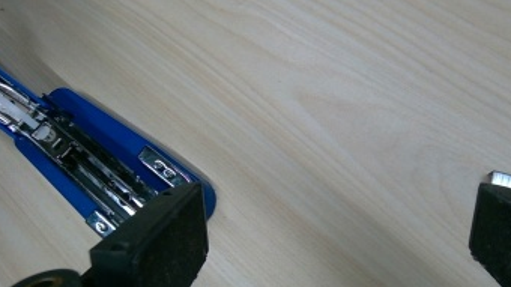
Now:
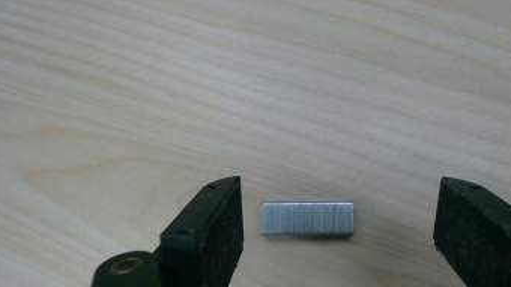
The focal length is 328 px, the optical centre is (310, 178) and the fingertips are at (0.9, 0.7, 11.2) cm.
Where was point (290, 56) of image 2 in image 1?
out of view
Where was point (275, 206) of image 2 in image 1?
[505, 177]
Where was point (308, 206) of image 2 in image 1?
out of view
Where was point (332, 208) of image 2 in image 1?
out of view
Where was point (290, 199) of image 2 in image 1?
out of view
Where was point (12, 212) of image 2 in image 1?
[285, 121]
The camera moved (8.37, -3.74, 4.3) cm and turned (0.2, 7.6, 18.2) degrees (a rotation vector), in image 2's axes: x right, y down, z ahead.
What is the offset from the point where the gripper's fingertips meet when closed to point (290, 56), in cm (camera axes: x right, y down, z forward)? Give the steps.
Match in image 1: out of view, so can't triangulate
Depth ≈ 14.9 cm
Right of the camera = (x − centre x) × depth ÷ focal length = (290 − 310) × 14.9 ÷ 328 = -0.9 cm
Down from the camera = (y − centre y) × depth ÷ focal length = (56 − 178) × 14.9 ÷ 328 = -5.5 cm
Offset = (right, down, depth) − fingertips = (-0.9, -5.5, 14.9) − (0.9, 0.7, 11.2) = (-1.8, -6.2, 3.7) cm
Between the fingers? no
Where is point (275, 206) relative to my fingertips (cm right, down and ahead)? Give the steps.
Match in image 1: (505, 177)
Lens distortion: small
Corrected for the turn = (505, 177) rotated by (-0.2, -7.6, -18.2) degrees = (442, 128)
Parallax in x = 442 − 275 = 167 px
Pixels from centre = 442 − 310 = 132 px
Depth = (focal length × move right − pixels from centre × move ahead) ÷ parallax = (328 × 8.37 − 132 × 4.3) ÷ 167 = (2745.36 − 567.6) ÷ 167 = 2177.76 ÷ 167 = 13.0 cm
Right of the camera = (x − centre x) × depth ÷ focal length = (275 − 310) × 13.0 ÷ 328 = -1.4 cm
Down from the camera = (y − centre y) × depth ÷ focal length = (206 − 178) × 13.0 ÷ 328 = 1.1 cm
Offset = (right, down, depth) − fingertips = (-1.4, 1.1, 13.0) − (0.9, 0.7, 11.2) = (-2.3, 0.4, 1.8) cm
Between the fingers? no
